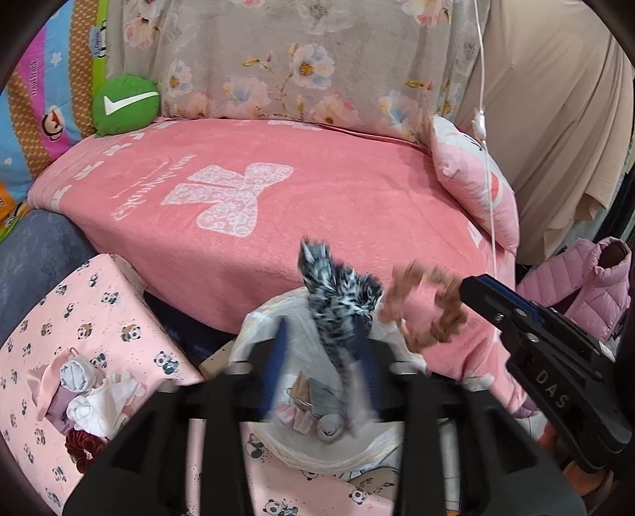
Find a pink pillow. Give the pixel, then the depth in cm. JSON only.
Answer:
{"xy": [476, 186], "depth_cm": 49.6}

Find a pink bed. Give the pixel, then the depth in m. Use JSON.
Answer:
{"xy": [278, 190], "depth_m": 0.478}

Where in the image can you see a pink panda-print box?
(99, 317)

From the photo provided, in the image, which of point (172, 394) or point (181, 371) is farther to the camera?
point (181, 371)

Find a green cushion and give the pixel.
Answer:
(125, 103)

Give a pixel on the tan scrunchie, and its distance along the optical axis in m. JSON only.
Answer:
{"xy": [428, 309], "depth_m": 0.355}

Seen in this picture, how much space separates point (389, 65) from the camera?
0.594 metres

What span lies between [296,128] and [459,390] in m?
0.887

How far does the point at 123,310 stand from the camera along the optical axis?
278 millimetres

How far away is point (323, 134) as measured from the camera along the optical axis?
748 millimetres

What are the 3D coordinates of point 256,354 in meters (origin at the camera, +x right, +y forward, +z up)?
(-0.028, 0.094, -0.039)

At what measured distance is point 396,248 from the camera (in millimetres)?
414

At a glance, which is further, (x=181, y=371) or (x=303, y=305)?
(x=303, y=305)

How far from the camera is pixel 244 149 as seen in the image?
1.973 ft

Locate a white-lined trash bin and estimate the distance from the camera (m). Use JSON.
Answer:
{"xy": [274, 432], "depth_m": 0.214}

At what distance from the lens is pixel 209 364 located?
1.519 ft

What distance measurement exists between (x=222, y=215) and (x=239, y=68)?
69.0 cm

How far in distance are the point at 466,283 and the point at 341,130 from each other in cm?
83.5

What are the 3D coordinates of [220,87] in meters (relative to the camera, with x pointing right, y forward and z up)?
(-0.402, 0.718, 0.678)

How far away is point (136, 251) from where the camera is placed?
37.5 centimetres

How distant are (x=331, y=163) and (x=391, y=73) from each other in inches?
16.79

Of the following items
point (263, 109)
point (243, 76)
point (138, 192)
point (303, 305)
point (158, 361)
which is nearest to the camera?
point (158, 361)

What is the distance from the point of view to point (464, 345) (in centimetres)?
37.1
